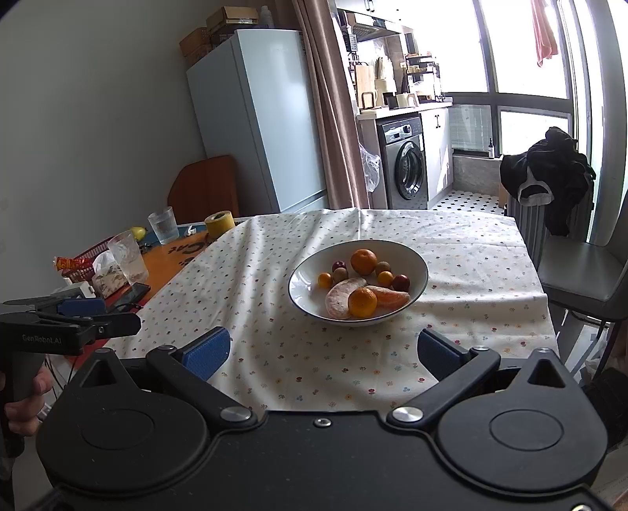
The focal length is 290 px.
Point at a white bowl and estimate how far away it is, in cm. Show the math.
Location: (306, 295)
Opposite edges: (289, 291), (427, 274)
Apparent size = √((427 − 289)² + (291 − 274)²) = 139 px
Actual size ≈ 20.2 cm
Depth = focal length × actual size / apparent size = 290 × 20.2 / 139 = 42.1 cm
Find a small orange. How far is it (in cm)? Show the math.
Location: (363, 300)
Opposite edges: (348, 302), (377, 302)
Apparent size = 377 − 348 = 29 px
Actual size ≈ 3.8 cm
Depth = focal length × actual size / apparent size = 290 × 3.8 / 29 = 38.0 cm
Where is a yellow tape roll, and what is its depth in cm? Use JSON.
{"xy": [219, 222], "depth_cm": 76.1}
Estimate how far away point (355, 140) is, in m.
1.46
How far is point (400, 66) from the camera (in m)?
2.45
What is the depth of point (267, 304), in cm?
46.7
